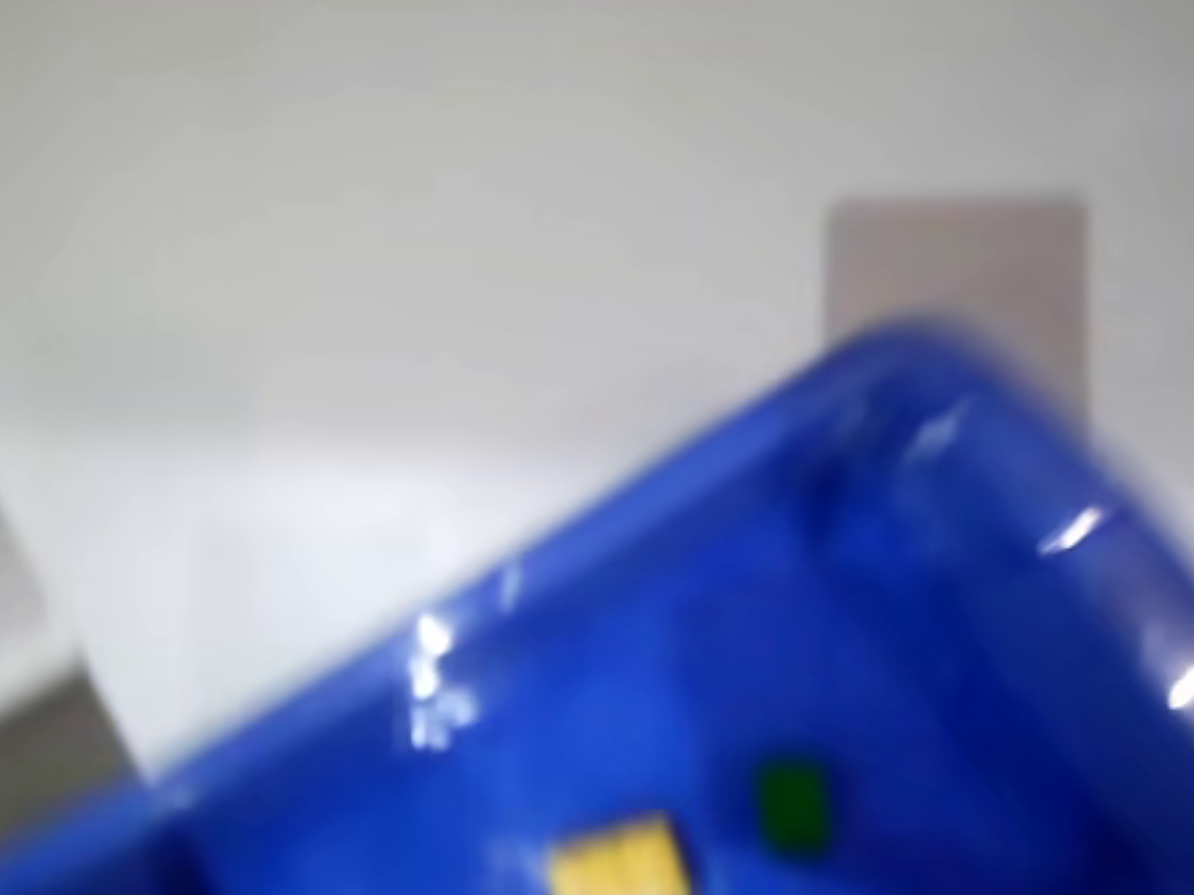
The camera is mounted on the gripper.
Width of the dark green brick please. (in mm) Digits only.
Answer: 14
